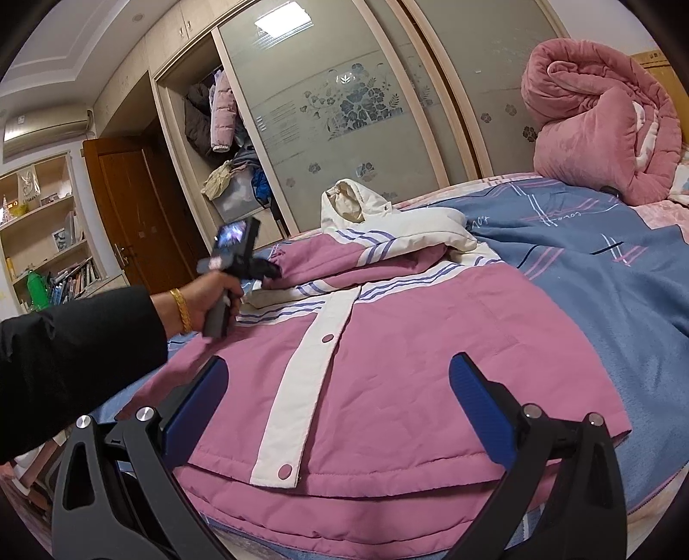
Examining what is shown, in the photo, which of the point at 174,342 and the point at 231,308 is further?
the point at 174,342

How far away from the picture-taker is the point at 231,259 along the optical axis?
0.389 metres

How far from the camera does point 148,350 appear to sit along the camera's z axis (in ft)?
0.835

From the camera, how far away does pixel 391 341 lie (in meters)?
0.255

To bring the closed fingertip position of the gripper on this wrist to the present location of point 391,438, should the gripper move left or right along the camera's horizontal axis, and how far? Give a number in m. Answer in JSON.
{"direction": "right", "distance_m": 0.035}

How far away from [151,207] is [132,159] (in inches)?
20.81

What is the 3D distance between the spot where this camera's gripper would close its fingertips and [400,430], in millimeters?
88

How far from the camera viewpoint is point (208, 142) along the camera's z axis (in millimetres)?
1309

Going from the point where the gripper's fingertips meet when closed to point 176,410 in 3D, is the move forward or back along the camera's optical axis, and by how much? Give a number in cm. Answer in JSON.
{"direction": "back", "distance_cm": 6.0}

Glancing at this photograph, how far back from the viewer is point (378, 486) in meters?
0.137

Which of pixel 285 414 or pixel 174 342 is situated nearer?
pixel 285 414

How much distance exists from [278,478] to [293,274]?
0.385 m

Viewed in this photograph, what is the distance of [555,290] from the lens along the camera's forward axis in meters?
0.230

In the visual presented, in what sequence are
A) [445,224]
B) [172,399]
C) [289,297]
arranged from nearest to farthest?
[172,399]
[445,224]
[289,297]

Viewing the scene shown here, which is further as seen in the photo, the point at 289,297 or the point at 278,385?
the point at 289,297

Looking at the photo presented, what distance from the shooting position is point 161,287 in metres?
1.847

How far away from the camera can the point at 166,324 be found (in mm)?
288

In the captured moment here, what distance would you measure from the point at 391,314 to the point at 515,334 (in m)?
0.146

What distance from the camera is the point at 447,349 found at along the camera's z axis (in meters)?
0.211

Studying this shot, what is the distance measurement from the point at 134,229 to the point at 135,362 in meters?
2.099

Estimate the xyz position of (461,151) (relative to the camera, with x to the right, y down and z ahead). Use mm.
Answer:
(555, -591, 1022)

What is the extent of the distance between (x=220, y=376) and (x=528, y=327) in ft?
0.762

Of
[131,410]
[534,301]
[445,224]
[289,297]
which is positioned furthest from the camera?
[289,297]

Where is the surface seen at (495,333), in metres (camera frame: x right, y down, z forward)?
(0.136, 0.047, 0.201)

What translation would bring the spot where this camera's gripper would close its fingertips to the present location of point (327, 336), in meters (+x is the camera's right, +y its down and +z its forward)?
(-0.017, 0.030, 0.180)

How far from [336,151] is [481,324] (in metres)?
1.134

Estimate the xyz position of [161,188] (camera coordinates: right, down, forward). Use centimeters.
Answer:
(-172.3, -87.7, 199.6)
